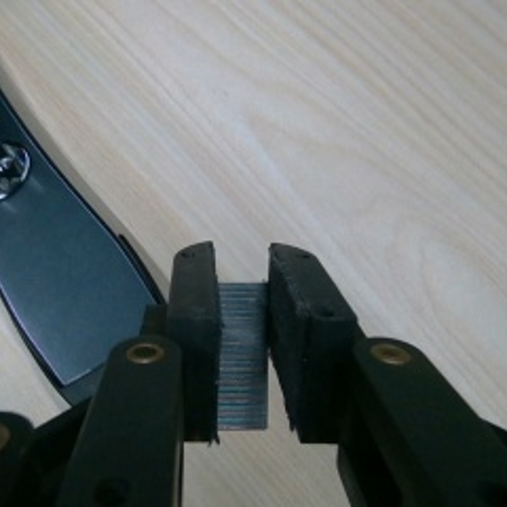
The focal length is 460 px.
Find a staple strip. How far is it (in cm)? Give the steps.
Pixel: (241, 351)
Opposite edges: (242, 284), (242, 429)
Size in the image = 429 − 284 = 145 px
True size ≈ 3.2 cm
Depth = focal length × true size / size in the image = 460 × 3.2 / 145 = 10.2 cm
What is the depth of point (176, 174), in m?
0.193
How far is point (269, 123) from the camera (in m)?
0.198
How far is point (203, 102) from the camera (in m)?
0.201
